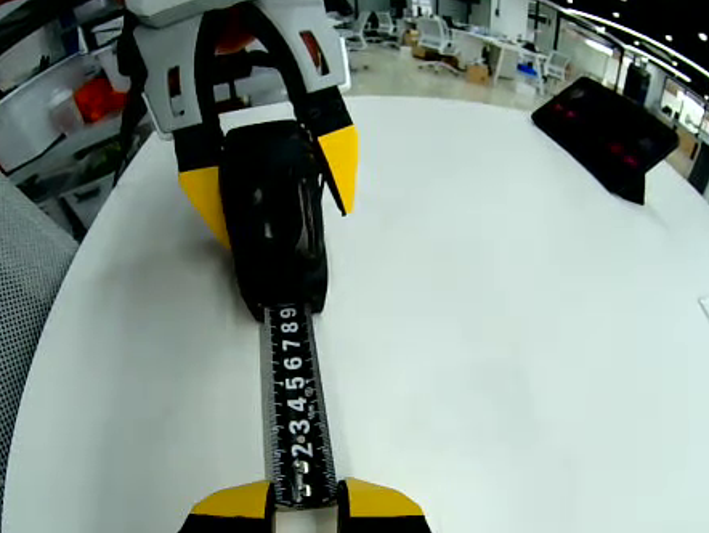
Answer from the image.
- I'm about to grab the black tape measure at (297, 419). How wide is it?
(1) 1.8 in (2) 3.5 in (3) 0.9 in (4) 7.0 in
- (3) 0.9 in
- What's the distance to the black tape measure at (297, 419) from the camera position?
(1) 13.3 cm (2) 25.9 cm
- (1) 13.3 cm
